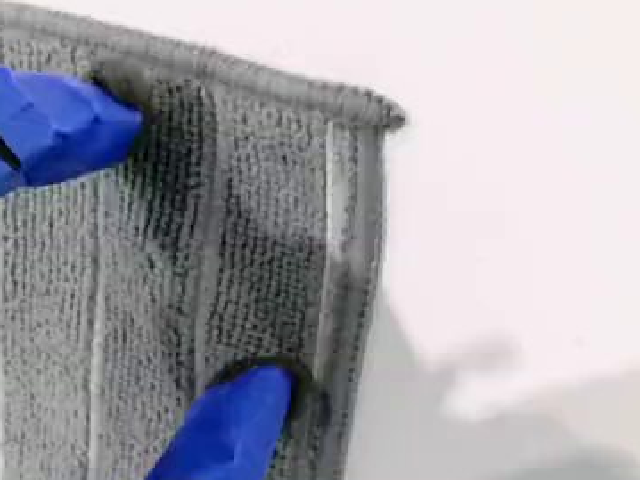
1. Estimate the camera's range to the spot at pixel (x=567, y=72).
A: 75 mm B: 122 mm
B
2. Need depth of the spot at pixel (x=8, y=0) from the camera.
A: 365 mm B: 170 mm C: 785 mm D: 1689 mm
B
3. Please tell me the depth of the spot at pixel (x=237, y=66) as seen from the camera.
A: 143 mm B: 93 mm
A
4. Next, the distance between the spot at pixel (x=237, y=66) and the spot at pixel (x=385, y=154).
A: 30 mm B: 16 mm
A
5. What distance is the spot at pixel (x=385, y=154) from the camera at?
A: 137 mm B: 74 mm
A
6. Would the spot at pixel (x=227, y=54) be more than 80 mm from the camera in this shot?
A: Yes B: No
A
